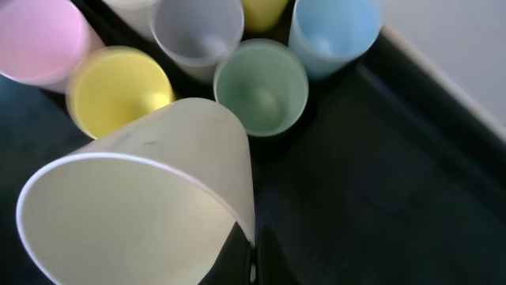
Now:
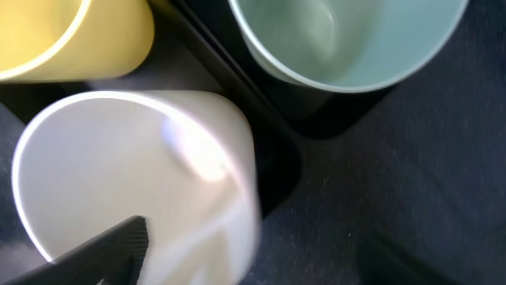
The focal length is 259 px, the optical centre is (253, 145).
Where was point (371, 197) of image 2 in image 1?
[313, 199]
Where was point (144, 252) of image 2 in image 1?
on the gripper
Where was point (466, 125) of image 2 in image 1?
[357, 152]
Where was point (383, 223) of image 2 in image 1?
[325, 216]
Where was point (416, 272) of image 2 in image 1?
on the gripper
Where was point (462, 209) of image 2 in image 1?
[370, 202]
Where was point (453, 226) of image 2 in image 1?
[369, 214]
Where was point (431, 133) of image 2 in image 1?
[339, 159]
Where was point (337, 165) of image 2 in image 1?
[290, 182]
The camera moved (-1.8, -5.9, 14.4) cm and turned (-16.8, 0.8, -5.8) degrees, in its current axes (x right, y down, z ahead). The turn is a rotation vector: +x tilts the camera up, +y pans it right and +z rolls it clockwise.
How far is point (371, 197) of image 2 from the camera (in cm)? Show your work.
In image 1: (313, 199)
Lens distortion: small
Corrected for the turn = (313, 199) rotated by (16.8, -0.8, 5.8) degrees = (306, 128)
Disparity in y = 128 - 197 = -69 px
Pixels from centre = 128 - 145 = -17 px
Depth = (focal length · move down - pixels from centre · move ahead) / disparity = (259 · (-5.9) - (-17) · 14.4) / (-69) = (-1528.1 - (-244.8)) / (-69) = -1283.3 / (-69) = 18.6 cm
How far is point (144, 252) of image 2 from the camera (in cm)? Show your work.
In image 1: it moves with the camera, so can't triangulate
Depth ≈ 9.3 cm
